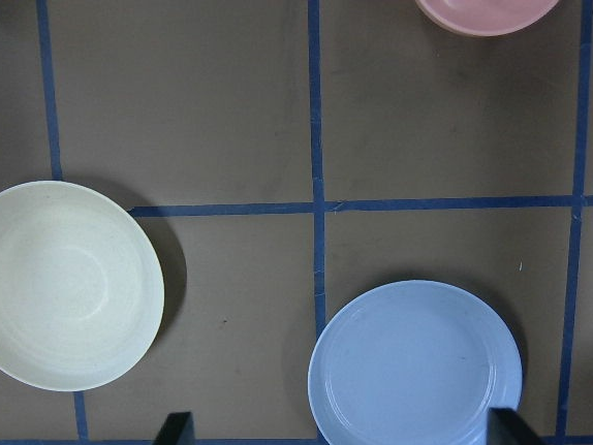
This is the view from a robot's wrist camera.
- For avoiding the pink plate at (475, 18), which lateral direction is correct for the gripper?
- left
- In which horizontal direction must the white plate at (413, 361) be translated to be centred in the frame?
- left
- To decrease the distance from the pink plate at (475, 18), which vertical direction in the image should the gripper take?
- up
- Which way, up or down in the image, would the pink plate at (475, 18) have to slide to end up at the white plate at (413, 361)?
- down
